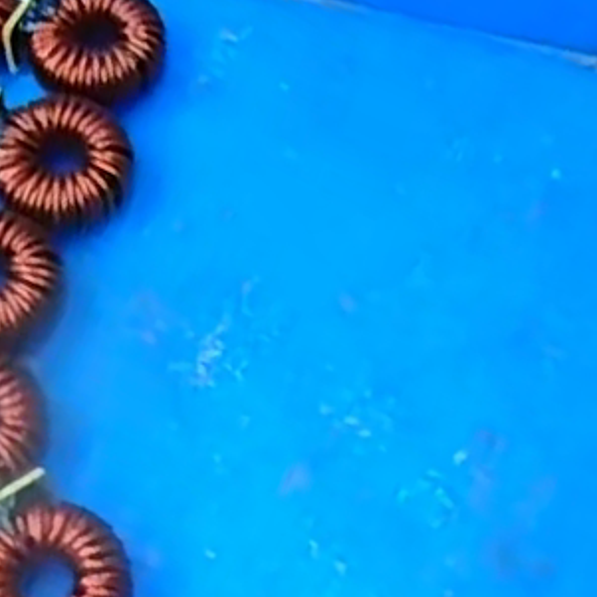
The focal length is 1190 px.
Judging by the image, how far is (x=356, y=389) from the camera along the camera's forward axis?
0.295 m

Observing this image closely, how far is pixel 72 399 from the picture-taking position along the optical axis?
28.4 cm

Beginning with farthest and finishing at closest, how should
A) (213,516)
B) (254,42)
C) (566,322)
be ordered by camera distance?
(254,42), (566,322), (213,516)

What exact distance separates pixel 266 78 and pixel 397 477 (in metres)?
0.121

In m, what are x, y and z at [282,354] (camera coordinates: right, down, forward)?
(-0.004, 0.014, 0.298)

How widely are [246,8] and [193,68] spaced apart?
0.027 m

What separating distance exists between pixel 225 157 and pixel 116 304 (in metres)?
0.054

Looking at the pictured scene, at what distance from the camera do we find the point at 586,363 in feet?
0.983

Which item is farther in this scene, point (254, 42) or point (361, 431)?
point (254, 42)

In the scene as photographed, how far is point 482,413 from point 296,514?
0.053 m

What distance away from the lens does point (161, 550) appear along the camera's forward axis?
0.271 m

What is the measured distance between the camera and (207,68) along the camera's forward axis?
0.337 meters

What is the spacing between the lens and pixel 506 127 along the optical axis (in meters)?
0.331

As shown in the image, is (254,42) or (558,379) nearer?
(558,379)

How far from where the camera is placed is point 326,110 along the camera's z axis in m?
0.334

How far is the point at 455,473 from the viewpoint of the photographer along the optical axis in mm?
285

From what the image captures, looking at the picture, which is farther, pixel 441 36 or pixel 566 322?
pixel 441 36

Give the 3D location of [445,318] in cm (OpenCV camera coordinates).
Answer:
(3.7, 0.5, 30.4)

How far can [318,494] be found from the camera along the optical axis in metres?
0.280

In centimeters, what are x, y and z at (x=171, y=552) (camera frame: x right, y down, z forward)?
(-2.9, 5.9, 27.2)

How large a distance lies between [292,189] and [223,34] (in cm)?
5.5

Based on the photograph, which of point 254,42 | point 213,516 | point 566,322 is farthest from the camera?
point 254,42

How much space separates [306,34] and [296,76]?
1.5 centimetres
